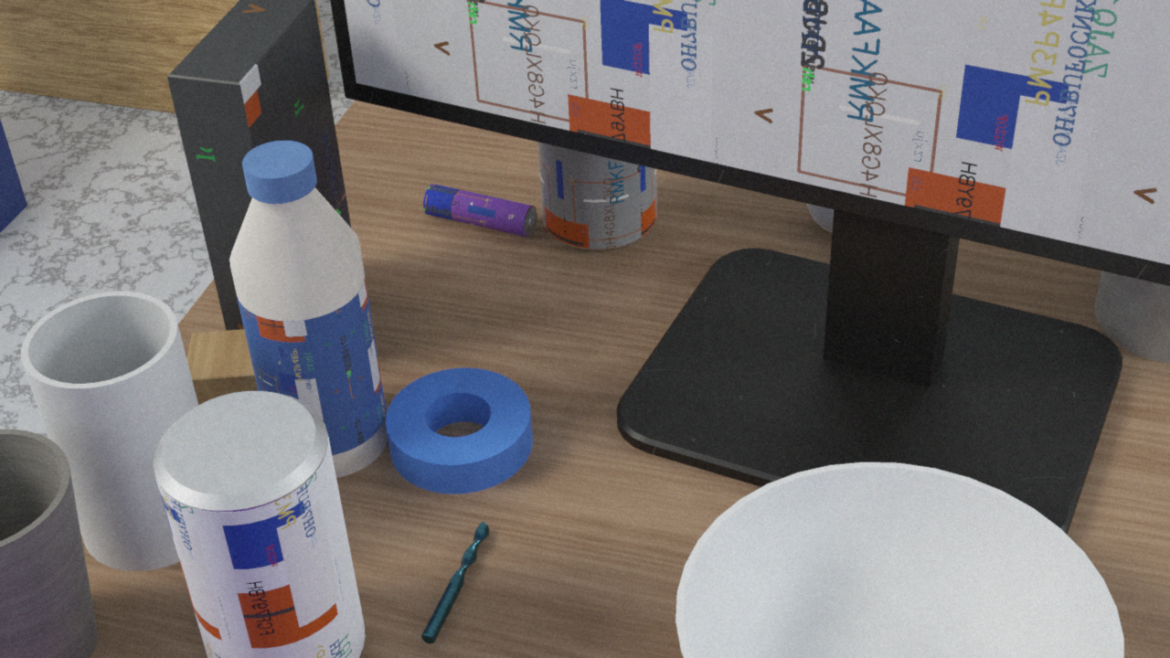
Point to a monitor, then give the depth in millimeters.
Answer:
(898,181), 705 millimeters

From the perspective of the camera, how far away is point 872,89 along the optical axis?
683 millimetres

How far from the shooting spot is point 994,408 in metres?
0.766

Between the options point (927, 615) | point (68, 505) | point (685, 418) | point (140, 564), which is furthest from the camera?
point (685, 418)

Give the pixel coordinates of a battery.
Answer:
[480,210]

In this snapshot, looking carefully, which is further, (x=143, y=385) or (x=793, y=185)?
(x=793, y=185)

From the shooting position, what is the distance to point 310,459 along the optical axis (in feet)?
1.951

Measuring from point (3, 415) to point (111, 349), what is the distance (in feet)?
4.877

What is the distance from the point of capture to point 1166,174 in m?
0.646

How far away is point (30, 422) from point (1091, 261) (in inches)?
66.50

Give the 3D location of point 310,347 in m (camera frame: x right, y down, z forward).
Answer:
(-0.123, 0.008, 0.709)

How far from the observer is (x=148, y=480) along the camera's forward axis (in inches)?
27.05

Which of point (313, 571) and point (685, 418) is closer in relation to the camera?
point (313, 571)

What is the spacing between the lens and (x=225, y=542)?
0.590 metres

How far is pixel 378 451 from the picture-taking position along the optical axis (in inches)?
30.30

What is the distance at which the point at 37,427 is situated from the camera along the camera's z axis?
2.070 meters

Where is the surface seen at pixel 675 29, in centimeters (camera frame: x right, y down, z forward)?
(4.0, -13.4, 71.0)

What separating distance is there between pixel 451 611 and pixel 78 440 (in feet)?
0.574

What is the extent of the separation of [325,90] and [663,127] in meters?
0.179
